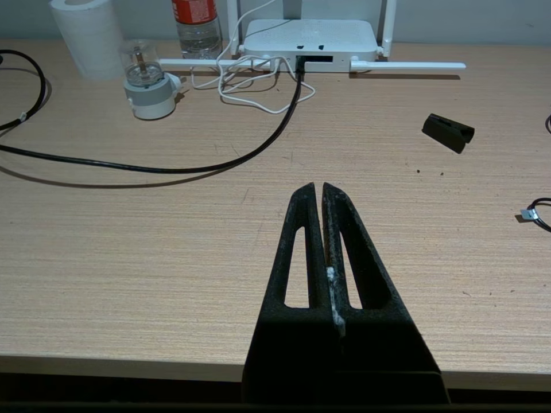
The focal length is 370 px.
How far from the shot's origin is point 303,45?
1.901ft

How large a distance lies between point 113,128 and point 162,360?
0.326 metres

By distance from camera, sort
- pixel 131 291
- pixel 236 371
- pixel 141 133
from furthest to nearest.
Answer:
pixel 141 133, pixel 131 291, pixel 236 371

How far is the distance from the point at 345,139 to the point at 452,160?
13.0 centimetres

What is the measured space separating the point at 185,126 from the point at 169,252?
8.11 inches

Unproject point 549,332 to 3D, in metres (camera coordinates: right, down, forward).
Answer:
(0.217, 0.100, 0.286)

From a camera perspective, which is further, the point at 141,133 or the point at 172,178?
the point at 141,133

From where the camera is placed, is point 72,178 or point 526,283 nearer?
point 526,283

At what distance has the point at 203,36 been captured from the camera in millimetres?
593

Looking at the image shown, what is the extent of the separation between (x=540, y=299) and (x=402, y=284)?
11.6 centimetres

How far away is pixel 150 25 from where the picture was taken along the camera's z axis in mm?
681

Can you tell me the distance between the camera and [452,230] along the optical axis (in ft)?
1.188

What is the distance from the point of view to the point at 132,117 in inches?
20.09

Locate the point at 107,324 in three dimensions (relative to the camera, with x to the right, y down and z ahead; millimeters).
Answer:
(-135, 96, 302)

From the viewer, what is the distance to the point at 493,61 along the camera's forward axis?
0.633 meters

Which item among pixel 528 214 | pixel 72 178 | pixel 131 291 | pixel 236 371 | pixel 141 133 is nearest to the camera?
pixel 236 371

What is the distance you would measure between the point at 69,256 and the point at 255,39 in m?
0.426

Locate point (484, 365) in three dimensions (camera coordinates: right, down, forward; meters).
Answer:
(0.154, 0.118, 0.269)

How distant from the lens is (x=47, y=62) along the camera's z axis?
634 millimetres

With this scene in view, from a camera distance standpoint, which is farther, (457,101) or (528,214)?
(457,101)

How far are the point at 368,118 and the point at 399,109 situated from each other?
54mm

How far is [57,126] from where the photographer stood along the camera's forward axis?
0.497 m

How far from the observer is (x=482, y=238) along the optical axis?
0.355 metres
